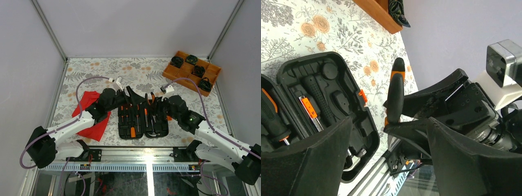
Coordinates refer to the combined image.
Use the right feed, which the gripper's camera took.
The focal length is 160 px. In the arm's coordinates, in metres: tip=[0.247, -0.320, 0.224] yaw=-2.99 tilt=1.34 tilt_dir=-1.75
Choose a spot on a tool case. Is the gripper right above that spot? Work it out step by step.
Tool case: at (343, 88)
Spot straight below the gripper: (295, 131)
Gap right in the picture ≈ 0.093 m
Gap up in the picture ≈ 0.106 m
Picture right, in the arm's axes = (cos(yaw), sin(yaw)) = (cos(-2.99), sin(-2.99)) = (-0.989, -0.151)
Picture up, in the arm's axes = (-sin(yaw), cos(yaw)) = (0.151, -0.989)
Move = gap right × picture right + gap up × picture up = 0.093 × (-0.989, -0.151) + 0.106 × (0.151, -0.989) = (-0.076, -0.119) m
Target = tip + move = (0.247, -0.320) + (-0.076, -0.119) = (0.171, -0.439) m
Distance to move = √((-0.076)² + (-0.119)²) = 0.141 m
Lined up (within 0.02 m)? 0.141 ≥ 0.02, so no
